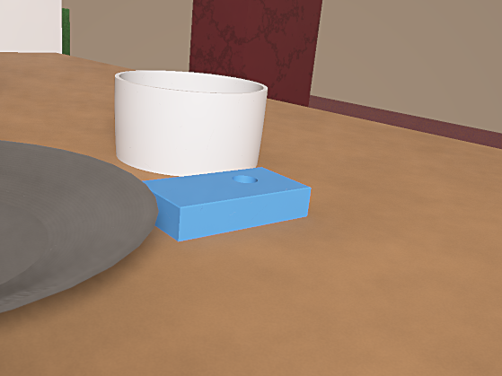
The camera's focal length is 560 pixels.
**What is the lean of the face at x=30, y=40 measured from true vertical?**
0°

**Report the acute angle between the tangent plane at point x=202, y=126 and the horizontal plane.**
89°

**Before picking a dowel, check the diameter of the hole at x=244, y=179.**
0.6in

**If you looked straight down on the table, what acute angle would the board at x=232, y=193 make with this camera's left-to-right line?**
38°

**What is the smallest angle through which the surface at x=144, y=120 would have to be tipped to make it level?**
89°

